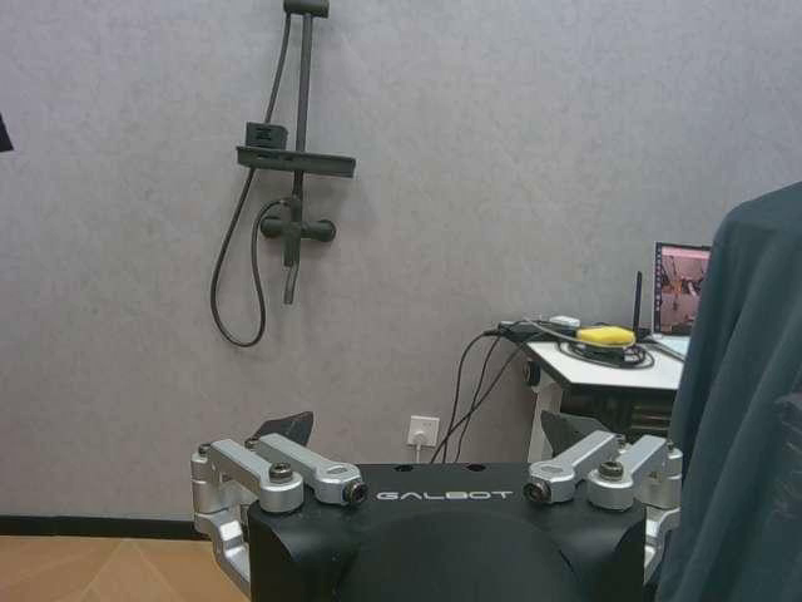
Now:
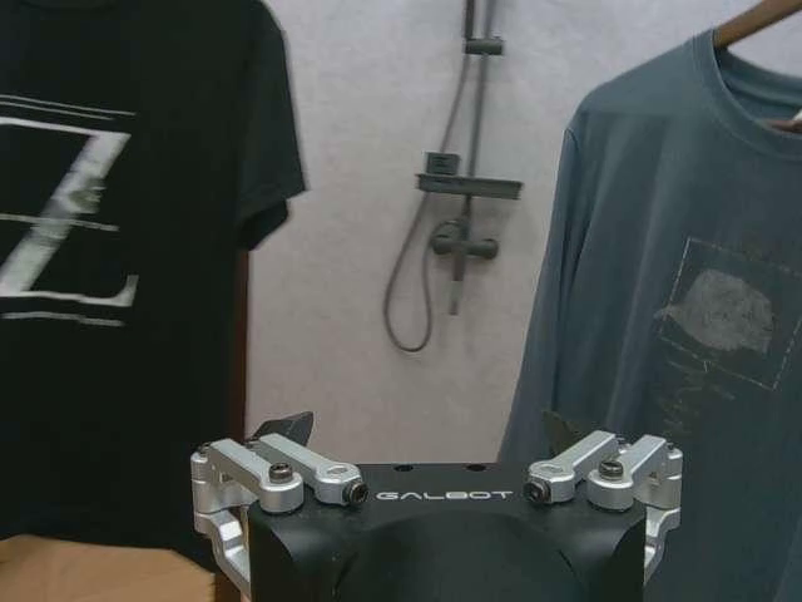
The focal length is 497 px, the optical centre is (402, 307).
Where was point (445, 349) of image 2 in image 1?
[284, 340]
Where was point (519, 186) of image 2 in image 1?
[353, 162]
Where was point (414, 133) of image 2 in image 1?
[233, 100]
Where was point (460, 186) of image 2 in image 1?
[288, 161]
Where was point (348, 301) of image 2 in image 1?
[167, 294]
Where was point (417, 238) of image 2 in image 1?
[244, 220]
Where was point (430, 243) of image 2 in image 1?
[258, 226]
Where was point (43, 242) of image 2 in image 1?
out of view
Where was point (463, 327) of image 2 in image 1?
[300, 318]
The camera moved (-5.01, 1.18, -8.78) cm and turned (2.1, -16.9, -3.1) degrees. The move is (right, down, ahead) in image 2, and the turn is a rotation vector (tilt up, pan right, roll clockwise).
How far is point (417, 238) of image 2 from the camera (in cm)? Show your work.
Same point in image 1: (244, 220)
Lens distortion: small
Without the rotation = (244, 220) rotated by (-2.1, 16.9, 3.1) degrees = (400, 238)
Disparity in x = 400 - 417 = -17 px
Pixels from centre = 400 - 402 = -2 px
Depth = (focal length · move right - pixels from centre · move ahead) / disparity = (497 · (-5.01) - (-2) · (-8.78)) / (-17) = (-2489.97 - 17.56) / (-17) = -2507.53 / (-17) = 147.5 cm
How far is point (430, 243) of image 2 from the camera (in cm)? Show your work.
Same point in image 1: (258, 226)
Lens distortion: small
Without the rotation = (258, 226) rotated by (-2.1, 16.9, 3.1) degrees = (413, 244)
Disparity in x = 413 - 430 = -17 px
Pixels from centre = 413 - 402 = 11 px
Depth = (focal length · move right - pixels from centre · move ahead) / disparity = (497 · (-5.01) - 11 · (-8.78)) / (-17) = (-2489.97 - (-96.58)) / (-17) = -2393.39 / (-17) = 140.8 cm
